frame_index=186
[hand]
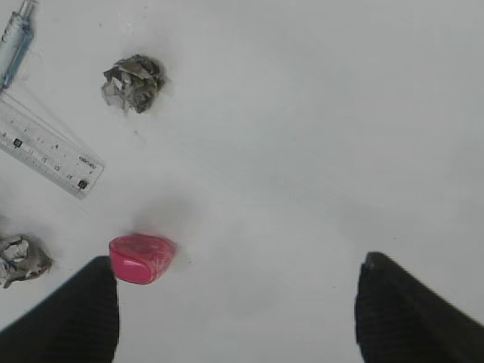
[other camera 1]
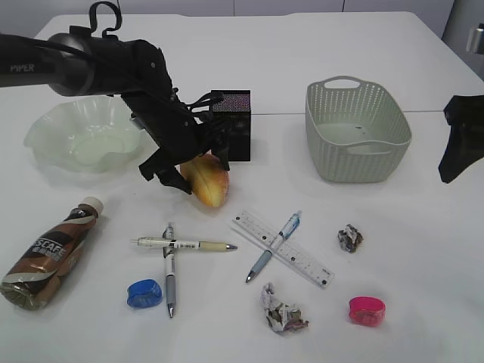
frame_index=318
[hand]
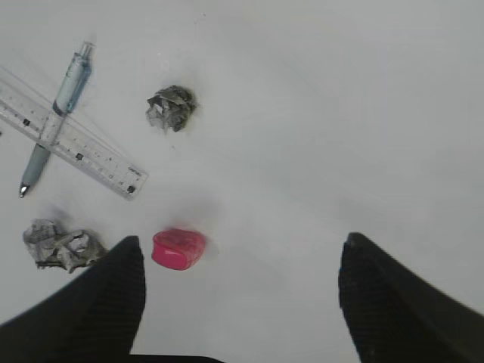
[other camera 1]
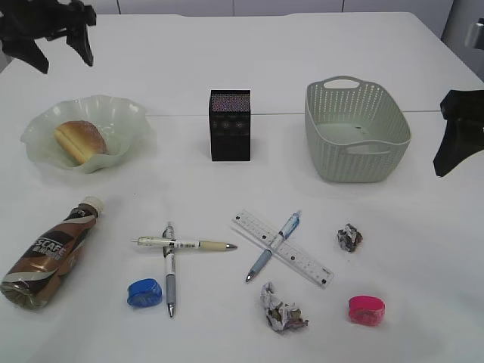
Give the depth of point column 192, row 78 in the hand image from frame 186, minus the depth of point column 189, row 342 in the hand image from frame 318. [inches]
-2.1 inches.
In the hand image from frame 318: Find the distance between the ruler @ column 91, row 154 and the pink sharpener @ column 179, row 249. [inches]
Roughly 4.4 inches.
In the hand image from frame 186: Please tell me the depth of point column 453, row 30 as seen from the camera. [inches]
Roughly 10.3 inches.
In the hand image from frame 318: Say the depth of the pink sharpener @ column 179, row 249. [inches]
Roughly 11.3 inches.
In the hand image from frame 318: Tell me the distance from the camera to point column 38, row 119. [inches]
Roughly 12.2 inches.
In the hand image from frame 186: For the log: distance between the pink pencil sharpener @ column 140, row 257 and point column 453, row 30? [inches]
Roughly 9.1 inches.
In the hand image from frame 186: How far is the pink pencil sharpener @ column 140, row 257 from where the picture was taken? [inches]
Roughly 11.2 inches.
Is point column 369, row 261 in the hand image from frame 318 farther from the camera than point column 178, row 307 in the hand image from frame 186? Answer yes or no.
No.
